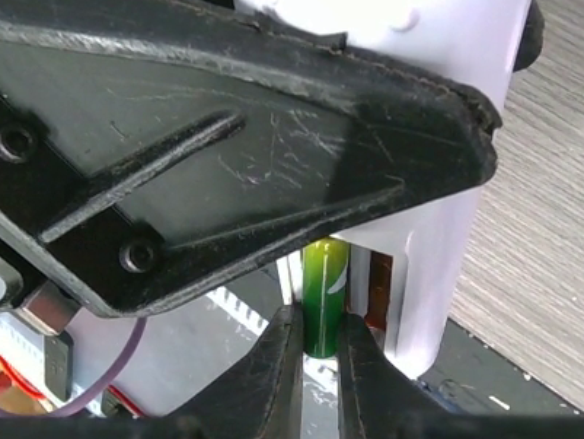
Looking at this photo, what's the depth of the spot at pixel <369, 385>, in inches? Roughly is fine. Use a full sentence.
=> Looking through the camera, the spot at pixel <369, 385> is about 4in away.
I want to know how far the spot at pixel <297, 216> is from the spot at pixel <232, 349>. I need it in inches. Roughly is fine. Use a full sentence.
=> A string stretched from the spot at pixel <297, 216> to the spot at pixel <232, 349> would measure 15in.
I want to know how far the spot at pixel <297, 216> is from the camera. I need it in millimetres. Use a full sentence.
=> Measured from the camera, the spot at pixel <297, 216> is 95mm away.
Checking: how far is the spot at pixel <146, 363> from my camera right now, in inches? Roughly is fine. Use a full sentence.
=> Seen from the camera, the spot at pixel <146, 363> lies at a depth of 22in.
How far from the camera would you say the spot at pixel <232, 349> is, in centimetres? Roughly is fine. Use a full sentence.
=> Seen from the camera, the spot at pixel <232, 349> lies at a depth of 45cm.
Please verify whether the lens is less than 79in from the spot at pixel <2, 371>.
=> no
